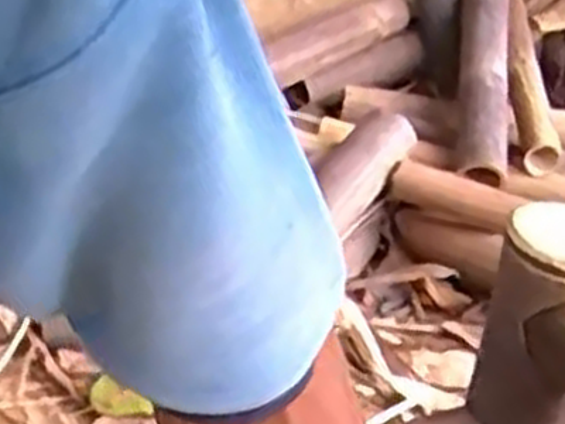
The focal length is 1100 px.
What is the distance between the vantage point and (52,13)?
0.692 feet

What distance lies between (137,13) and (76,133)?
0.031m

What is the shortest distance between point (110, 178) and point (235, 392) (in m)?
0.113

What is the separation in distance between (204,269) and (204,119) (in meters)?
0.049

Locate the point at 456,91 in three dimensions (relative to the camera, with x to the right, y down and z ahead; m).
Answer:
(0.249, -0.172, 1.572)

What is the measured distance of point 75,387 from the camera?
4.082 feet

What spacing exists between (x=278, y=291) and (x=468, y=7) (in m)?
1.429

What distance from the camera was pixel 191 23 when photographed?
22.3 centimetres

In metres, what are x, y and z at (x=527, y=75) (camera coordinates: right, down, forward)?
(0.360, -0.200, 1.613)

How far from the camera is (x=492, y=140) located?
1.485m

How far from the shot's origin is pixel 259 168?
0.279m

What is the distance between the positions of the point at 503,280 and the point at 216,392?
0.338 m

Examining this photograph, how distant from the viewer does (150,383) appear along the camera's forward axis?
350mm

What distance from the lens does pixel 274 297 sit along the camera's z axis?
315 millimetres

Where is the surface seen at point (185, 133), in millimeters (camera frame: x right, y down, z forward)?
(-21, -17, 245)

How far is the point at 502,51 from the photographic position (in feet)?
5.322

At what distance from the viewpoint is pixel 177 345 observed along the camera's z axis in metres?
0.318

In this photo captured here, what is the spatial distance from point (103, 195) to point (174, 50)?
0.181 feet
